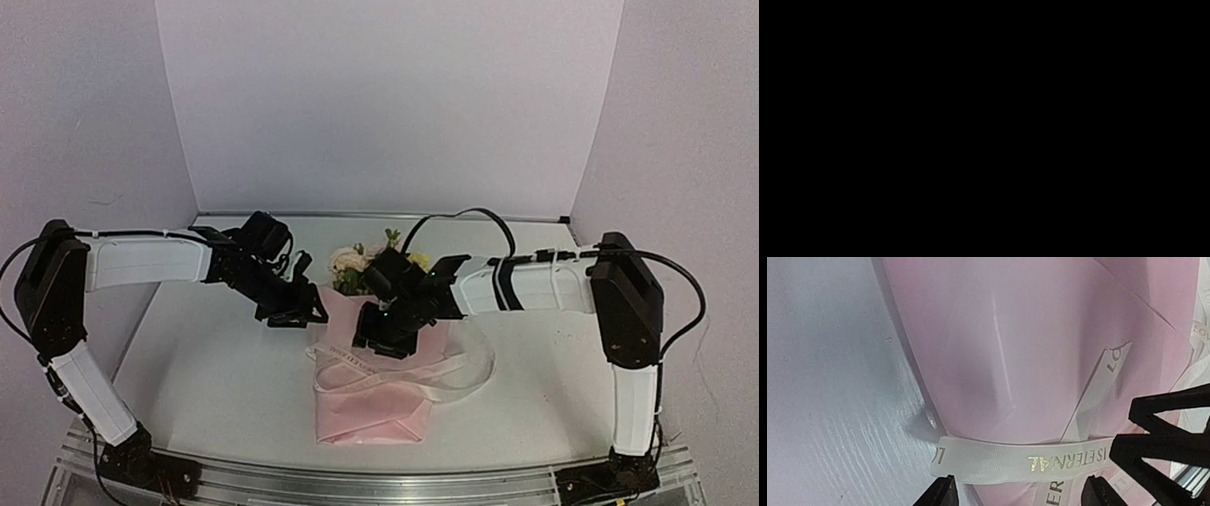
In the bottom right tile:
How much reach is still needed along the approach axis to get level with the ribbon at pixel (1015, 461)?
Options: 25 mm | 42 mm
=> 42 mm
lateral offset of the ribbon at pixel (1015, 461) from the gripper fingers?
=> 5 mm left
